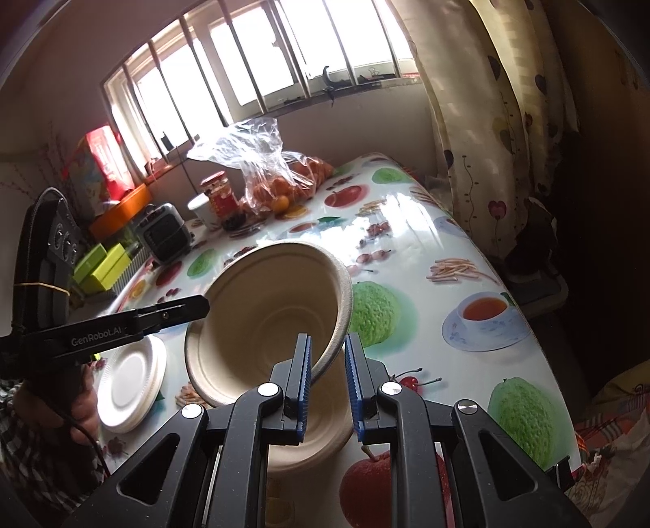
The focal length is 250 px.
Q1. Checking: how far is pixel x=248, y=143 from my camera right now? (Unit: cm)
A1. 53.2 cm.

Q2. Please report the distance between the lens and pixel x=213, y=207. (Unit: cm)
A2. 52.6 cm.

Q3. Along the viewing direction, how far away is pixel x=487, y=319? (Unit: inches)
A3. 7.8 in.

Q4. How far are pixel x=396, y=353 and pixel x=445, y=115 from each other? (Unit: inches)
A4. 18.8 in.

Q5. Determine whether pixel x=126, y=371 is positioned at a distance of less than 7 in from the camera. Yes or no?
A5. No.

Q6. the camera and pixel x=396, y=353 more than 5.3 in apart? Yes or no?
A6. Yes.

